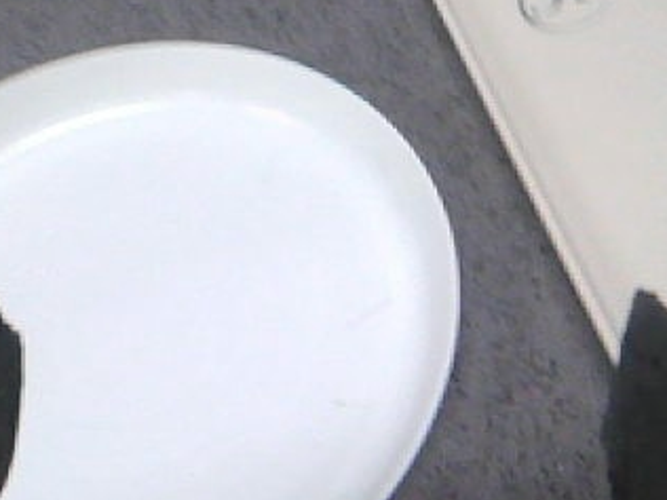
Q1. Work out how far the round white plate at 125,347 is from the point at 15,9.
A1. approx. 15.7 centimeters

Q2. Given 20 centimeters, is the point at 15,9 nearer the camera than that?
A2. nope

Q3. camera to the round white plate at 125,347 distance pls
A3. approx. 29.2 centimeters

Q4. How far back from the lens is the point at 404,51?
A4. approx. 34.4 centimeters

